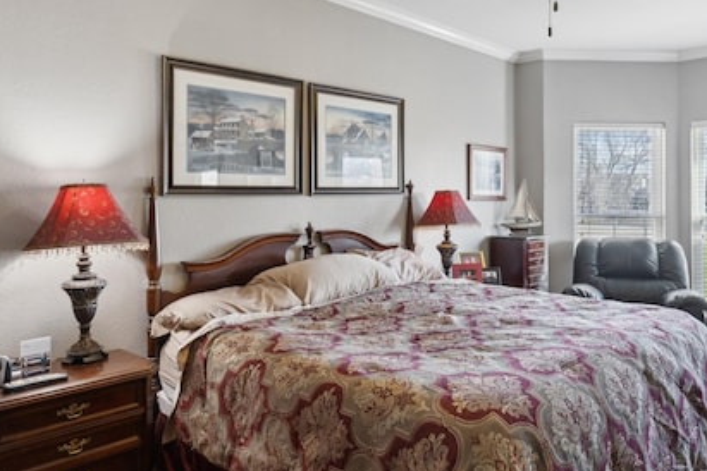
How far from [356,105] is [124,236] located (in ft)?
6.58

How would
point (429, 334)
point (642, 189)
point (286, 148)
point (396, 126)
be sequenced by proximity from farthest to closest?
point (642, 189), point (396, 126), point (286, 148), point (429, 334)

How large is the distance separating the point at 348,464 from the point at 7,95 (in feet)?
7.23

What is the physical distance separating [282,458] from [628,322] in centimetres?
164

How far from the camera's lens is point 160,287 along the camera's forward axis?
3125mm

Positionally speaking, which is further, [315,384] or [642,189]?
[642,189]

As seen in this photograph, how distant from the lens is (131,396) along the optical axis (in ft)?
8.46

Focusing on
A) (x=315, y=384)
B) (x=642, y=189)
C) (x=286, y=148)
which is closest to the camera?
(x=315, y=384)

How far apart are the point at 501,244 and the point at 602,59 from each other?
2.19m

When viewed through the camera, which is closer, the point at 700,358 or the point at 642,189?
the point at 700,358

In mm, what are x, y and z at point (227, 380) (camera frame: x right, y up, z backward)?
(-512, -599, -2458)

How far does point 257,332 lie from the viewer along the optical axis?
8.40 feet

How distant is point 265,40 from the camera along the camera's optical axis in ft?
11.5

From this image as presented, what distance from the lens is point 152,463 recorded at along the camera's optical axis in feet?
8.83

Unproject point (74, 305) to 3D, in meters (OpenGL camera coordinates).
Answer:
(-1.20, -0.29, -2.60)

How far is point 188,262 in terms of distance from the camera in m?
3.23

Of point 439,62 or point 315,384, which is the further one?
point 439,62

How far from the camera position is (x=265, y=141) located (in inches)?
138

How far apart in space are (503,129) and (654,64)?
1.70 metres

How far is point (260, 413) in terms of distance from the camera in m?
2.25

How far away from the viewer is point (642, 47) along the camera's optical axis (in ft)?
16.6

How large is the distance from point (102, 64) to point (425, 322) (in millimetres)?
2074

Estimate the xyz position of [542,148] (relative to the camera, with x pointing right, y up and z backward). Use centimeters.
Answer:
(191, 87, -535)
